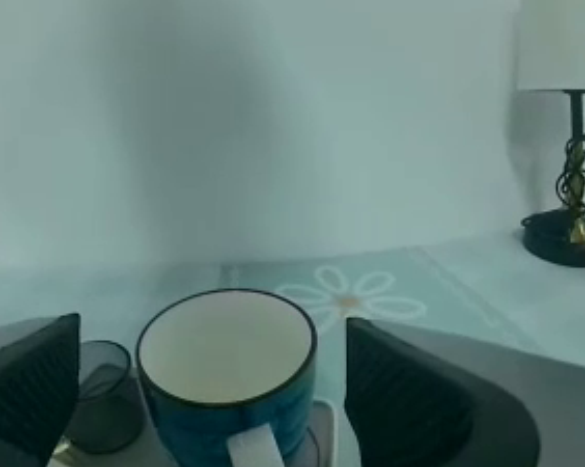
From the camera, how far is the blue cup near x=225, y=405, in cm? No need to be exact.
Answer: 10 cm
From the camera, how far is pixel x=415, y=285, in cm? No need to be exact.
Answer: 37 cm
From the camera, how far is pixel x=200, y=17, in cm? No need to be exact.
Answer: 32 cm
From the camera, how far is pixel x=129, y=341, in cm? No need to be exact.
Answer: 28 cm
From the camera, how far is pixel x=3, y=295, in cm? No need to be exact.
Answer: 32 cm
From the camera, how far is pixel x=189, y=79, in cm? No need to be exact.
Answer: 35 cm
